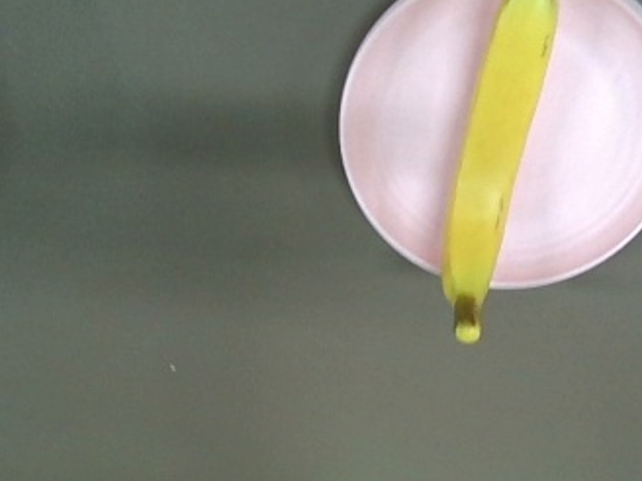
Find the depth of the spot at (114, 237). Answer in inches. Leave out the unit. Answer: 21.3
Depth comparison between the spot at (476, 437) and the spot at (627, 51): which is farther? Answer: spot at (476, 437)
Estimate depth: the spot at (439, 374). Answer in inches. Leave out the unit. Answer: 21.4
Would the spot at (30, 360) be farther from the viewpoint than the spot at (576, 296)? True or false? Answer: True.
How distant is the spot at (333, 106) from the spot at (30, 360)? Answer in inches. Leave out the unit. Answer: 12.6
what depth is the spot at (333, 106) at
Answer in inches. Leave out the unit. Answer: 18.3
Q: distance between the spot at (114, 237) and the spot at (627, 51)? Answer in inches. Leave out the unit. Answer: 13.9
Let me check the distance from the spot at (439, 374) to the spot at (576, 296). Answer in inches. Leave out the unit. Answer: 4.6
